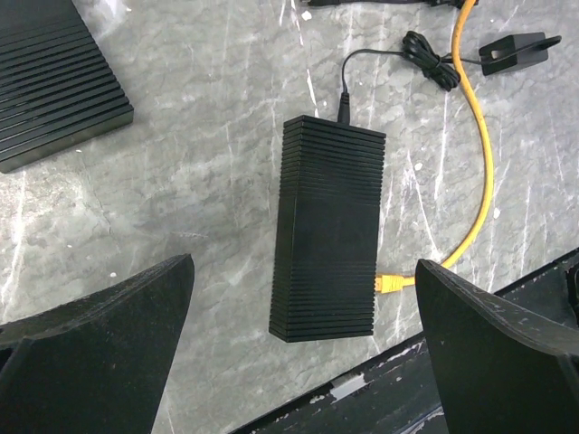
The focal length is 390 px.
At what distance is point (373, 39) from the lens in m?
0.296

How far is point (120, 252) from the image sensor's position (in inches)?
8.79

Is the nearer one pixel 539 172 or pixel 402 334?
pixel 402 334

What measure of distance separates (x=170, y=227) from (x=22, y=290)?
77 mm

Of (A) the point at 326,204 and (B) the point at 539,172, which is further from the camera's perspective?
(B) the point at 539,172

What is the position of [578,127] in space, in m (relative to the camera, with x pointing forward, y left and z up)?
(0.417, -0.329, 0.103)

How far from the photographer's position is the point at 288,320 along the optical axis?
23.6 centimetres

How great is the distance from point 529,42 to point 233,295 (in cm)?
32.6

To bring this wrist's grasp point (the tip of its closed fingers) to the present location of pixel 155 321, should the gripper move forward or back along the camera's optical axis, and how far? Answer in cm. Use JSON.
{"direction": "back", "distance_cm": 3.0}

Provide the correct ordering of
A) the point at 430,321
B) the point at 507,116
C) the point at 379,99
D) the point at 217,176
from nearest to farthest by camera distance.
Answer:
the point at 430,321
the point at 217,176
the point at 379,99
the point at 507,116

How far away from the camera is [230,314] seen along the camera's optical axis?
0.817 ft

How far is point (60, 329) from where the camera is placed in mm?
81

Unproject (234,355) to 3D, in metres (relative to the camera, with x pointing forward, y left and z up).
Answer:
(0.250, 0.034, -0.088)

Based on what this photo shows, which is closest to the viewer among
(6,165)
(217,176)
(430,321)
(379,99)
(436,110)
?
(430,321)

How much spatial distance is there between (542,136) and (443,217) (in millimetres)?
168

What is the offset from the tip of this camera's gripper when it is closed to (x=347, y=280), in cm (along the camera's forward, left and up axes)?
(10.4, -3.3, -2.3)

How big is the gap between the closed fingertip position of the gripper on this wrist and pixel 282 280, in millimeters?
99

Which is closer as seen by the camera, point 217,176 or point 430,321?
point 430,321

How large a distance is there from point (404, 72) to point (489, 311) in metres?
0.264

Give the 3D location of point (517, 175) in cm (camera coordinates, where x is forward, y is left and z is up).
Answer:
(37.0, -22.7, 4.1)

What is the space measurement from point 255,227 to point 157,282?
13.7 centimetres

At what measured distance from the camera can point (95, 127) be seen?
0.197 metres

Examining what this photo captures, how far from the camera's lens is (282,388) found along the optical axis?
0.265 metres

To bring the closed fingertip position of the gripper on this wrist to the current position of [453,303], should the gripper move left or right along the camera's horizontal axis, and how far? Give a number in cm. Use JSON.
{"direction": "right", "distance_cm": 4.0}

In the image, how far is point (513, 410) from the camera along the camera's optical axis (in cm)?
7.1

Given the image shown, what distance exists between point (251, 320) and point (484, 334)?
0.617 feet

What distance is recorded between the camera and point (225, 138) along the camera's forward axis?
0.248 m
